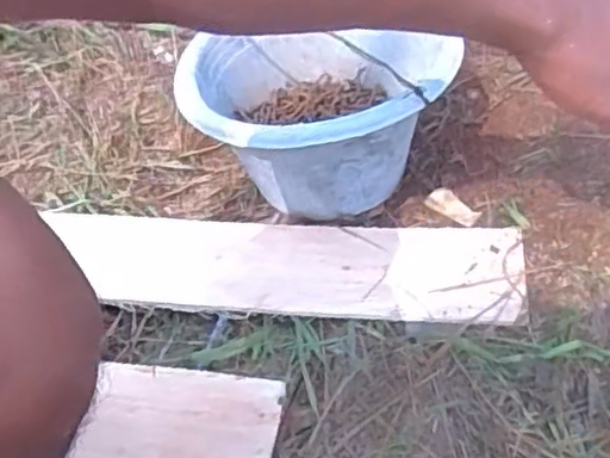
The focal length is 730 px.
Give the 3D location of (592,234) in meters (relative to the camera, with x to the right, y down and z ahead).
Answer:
(0.271, 0.005, 0.682)

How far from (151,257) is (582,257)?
0.405 metres

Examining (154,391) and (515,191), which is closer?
(154,391)

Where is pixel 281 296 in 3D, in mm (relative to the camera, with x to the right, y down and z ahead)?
(-21, 62, 671)

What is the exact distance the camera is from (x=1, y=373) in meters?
0.214

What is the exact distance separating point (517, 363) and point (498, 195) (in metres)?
0.181

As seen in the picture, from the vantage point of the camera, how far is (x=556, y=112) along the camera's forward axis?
2.604 feet

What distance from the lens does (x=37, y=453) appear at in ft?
0.862

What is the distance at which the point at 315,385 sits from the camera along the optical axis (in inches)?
25.31

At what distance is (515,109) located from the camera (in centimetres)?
80.9

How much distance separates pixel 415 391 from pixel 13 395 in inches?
17.82

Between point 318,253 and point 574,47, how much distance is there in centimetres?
35.3

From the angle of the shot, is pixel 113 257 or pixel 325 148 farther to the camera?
pixel 113 257

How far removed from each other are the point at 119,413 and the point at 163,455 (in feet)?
0.182

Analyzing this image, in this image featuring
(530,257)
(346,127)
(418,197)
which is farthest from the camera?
(418,197)

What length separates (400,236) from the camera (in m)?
0.701

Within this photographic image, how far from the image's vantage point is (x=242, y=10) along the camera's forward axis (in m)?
0.336

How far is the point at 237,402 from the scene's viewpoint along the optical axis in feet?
2.065

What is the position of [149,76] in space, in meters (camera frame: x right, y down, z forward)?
(-0.194, -0.190, 0.913)

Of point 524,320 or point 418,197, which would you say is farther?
point 418,197

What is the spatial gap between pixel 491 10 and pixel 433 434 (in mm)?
373

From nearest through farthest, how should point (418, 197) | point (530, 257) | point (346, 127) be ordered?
point (346, 127) → point (530, 257) → point (418, 197)

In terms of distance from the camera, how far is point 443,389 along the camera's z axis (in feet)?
2.055
